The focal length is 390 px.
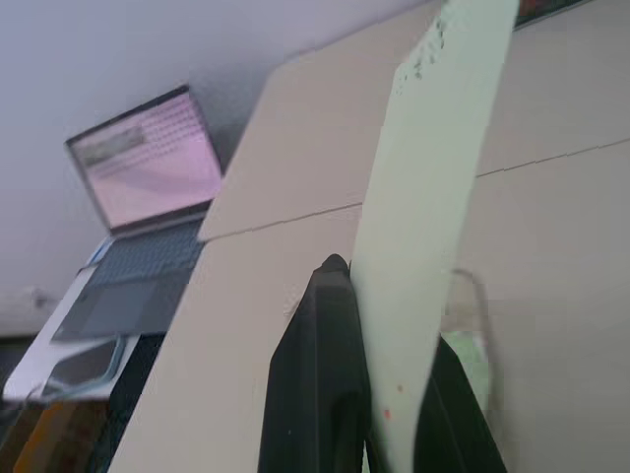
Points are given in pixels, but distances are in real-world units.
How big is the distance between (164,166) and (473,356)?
737 mm

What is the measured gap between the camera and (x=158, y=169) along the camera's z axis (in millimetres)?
801

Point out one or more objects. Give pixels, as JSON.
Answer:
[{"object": "pale green note", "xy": [433, 188]}]

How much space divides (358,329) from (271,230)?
307mm

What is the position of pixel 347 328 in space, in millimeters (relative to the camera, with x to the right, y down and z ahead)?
(6, 15, 67)

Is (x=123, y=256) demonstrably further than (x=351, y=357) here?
Yes

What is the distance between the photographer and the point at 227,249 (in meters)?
0.383

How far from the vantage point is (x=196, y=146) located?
740mm

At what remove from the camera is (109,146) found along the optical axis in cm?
78.9

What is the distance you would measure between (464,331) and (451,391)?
0.564ft

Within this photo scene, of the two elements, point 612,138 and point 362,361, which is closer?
point 362,361

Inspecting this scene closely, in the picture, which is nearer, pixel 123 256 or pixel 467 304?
pixel 467 304

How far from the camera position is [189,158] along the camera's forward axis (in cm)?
76.2

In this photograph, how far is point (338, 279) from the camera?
8.0cm

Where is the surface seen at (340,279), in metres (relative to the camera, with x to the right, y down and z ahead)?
(0.005, 0.008, 0.080)

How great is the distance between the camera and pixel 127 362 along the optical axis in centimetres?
54.6

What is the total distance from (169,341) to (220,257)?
0.090 meters

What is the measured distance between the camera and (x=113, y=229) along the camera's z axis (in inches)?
37.00
